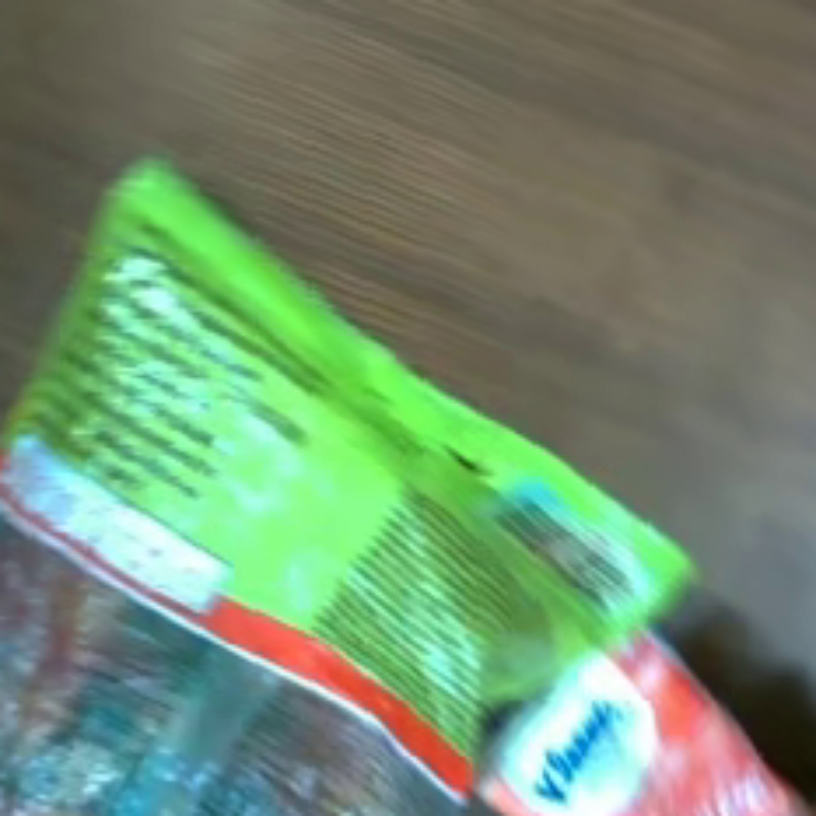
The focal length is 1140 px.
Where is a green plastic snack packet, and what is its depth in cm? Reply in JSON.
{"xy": [278, 565], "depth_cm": 21.9}
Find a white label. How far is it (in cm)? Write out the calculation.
Pixel: (586, 740)
Endpoints: (527, 807), (643, 701)
Span in the image = sqrt((643 - 527)**2 + (807 - 701)**2) = 157 px
Actual span ~ 3.4 cm
Distance from the camera = focal length * actual span / span in the image = 1140 * 3.4 / 157 = 24.7 cm
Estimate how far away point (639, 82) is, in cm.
26.8
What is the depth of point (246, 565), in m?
0.219
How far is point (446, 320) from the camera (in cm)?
26.3
